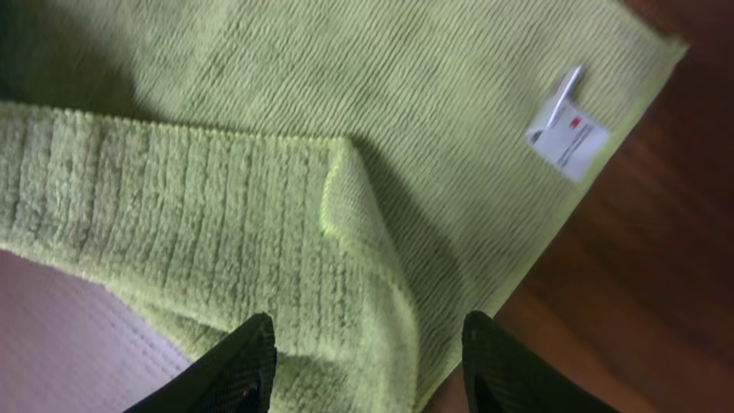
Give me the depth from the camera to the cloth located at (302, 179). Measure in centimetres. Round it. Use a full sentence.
In this image, the depth of the cloth located at (302, 179) is roughly 14cm.
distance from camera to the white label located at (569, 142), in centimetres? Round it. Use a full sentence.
The white label located at (569, 142) is at a depth of 13cm.
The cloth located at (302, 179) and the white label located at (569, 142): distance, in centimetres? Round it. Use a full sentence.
Taking depth into account, the cloth located at (302, 179) and the white label located at (569, 142) are 10cm apart.
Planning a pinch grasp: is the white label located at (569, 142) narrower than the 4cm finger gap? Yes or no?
yes
